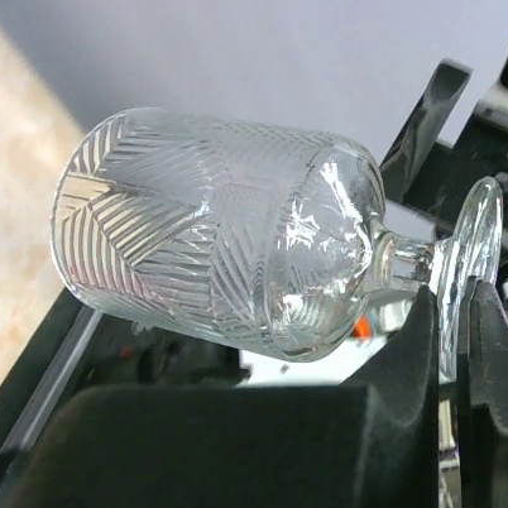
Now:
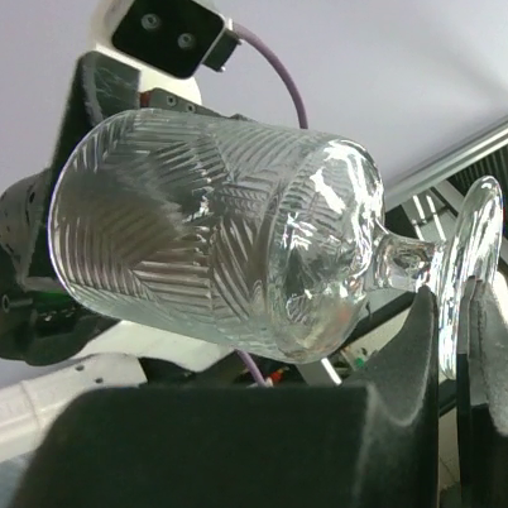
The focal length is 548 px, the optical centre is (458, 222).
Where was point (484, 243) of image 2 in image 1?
moved
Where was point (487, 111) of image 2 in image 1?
out of view
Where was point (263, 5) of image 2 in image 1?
out of view
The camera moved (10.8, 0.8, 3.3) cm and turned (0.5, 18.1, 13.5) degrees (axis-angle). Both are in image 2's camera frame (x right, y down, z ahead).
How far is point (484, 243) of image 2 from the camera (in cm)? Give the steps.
In image 1: it moved, so can't triangulate
Depth ≈ 14.8 cm
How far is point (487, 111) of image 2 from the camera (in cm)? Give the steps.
In image 1: out of view, so can't triangulate
Depth ≈ 90.3 cm
